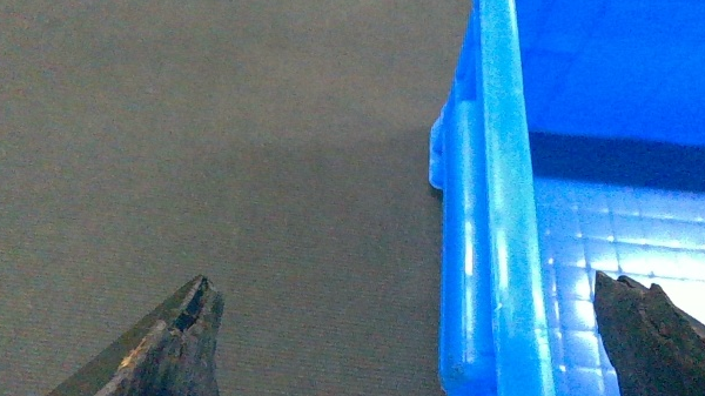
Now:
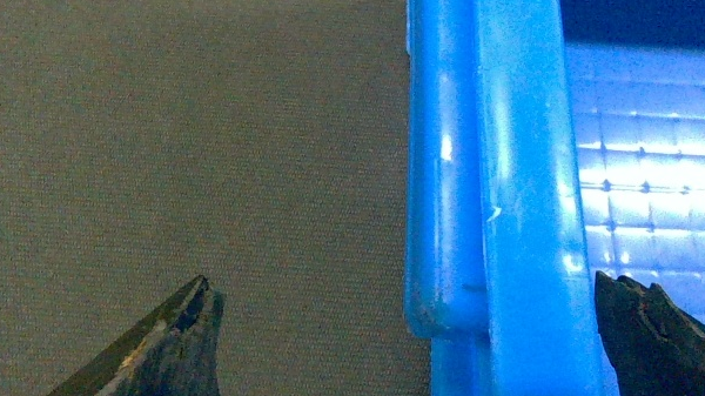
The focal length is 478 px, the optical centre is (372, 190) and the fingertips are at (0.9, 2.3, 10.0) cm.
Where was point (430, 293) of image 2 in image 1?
[459, 356]
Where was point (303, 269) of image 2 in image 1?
[341, 356]
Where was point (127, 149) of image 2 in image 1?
[201, 248]
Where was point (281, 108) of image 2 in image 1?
[328, 221]
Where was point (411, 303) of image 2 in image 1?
[445, 365]
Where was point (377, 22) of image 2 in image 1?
[405, 156]
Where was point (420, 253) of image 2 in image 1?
[451, 330]
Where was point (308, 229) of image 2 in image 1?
[347, 322]
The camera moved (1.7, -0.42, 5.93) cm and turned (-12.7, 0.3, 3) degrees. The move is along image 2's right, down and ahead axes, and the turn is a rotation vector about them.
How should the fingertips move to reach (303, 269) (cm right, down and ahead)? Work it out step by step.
In image 1: (341, 356)
Lens distortion: small
Corrected for the turn = (341, 356) rotated by (12.7, -0.3, -3) degrees = (346, 245)
Shift in x = 346 - 303 = 43 px
Pixels from centre = 346 - 372 = -26 px
Depth = (focal length × move right - pixels from centre × move ahead) / shift = (478 × 1.7 - (-26) × 5.93) / 43 = (812.6 - (-154.18)) / 43 = 966.78 / 43 = 22.5 cm
Right of the camera = (x - centre x) × depth / focal length = (303 - 372) × 22.5 / 478 = -3.2 cm
Down from the camera = (y - centre y) × depth / focal length = (269 - 190) × 22.5 / 478 = 3.7 cm
From the fingertips = (right, down, depth) - fingertips = (-3.2, 3.7, 22.5) - (0.9, 2.3, 10.0) = (-4.1, 1.4, 12.5) cm
Between the fingers? no
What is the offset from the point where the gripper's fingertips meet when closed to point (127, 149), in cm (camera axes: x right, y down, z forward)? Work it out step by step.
In image 1: (201, 248)
Lens distortion: small
Corrected for the turn = (201, 248) rotated by (12.7, -0.3, -3) degrees = (199, 151)
Shift in x = 199 - 127 = 72 px
Pixels from centre = 199 - 372 = -173 px
Depth = (focal length × move right - pixels from centre × move ahead) / shift = (478 × 1.7 - (-173) × 5.93) / 72 = (812.6 - (-1025.89)) / 72 = 1838.49 / 72 = 25.5 cm
Right of the camera = (x - centre x) × depth / focal length = (127 - 372) × 25.5 / 478 = -13.1 cm
Down from the camera = (y - centre y) × depth / focal length = (149 - 190) × 25.5 / 478 = -2.2 cm
From the fingertips = (right, down, depth) - fingertips = (-13.1, -2.2, 25.5) - (0.9, 2.3, 10.0) = (-14.0, -4.5, 15.5) cm
Between the fingers? no
